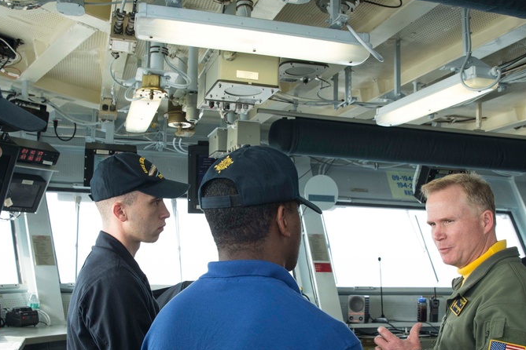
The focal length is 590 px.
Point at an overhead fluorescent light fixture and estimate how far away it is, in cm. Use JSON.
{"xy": [248, 34], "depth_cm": 170.2}
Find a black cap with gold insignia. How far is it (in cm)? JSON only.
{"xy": [255, 178], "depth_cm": 96.0}
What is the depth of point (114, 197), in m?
1.505
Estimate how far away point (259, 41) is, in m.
1.739
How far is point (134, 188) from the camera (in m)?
1.492
